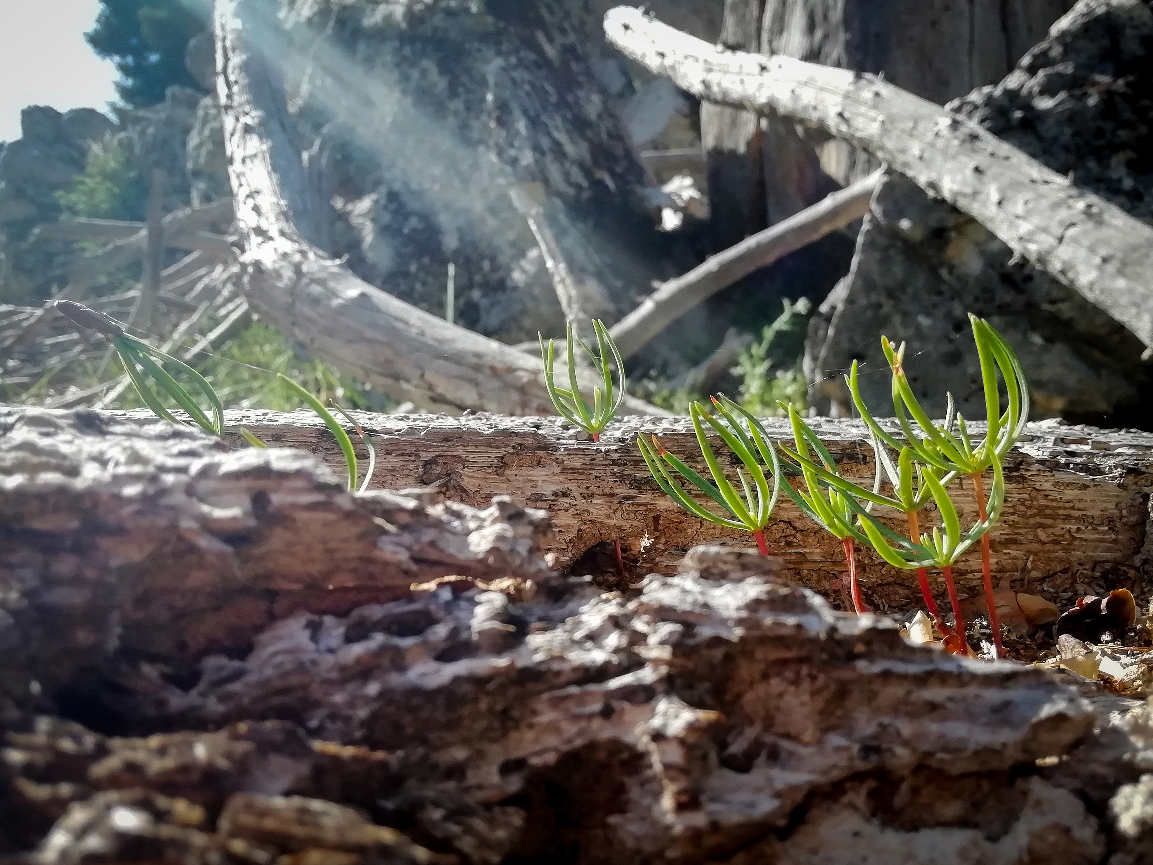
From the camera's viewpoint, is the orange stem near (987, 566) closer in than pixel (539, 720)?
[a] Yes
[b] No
[b] No

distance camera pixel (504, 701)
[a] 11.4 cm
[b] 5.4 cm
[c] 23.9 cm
[a] 11.4 cm

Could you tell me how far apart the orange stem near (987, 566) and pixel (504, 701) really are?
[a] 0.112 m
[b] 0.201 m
[a] 0.112 m

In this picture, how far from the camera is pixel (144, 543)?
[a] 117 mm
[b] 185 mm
[a] 117 mm

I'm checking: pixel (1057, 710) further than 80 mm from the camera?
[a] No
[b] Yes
[b] Yes

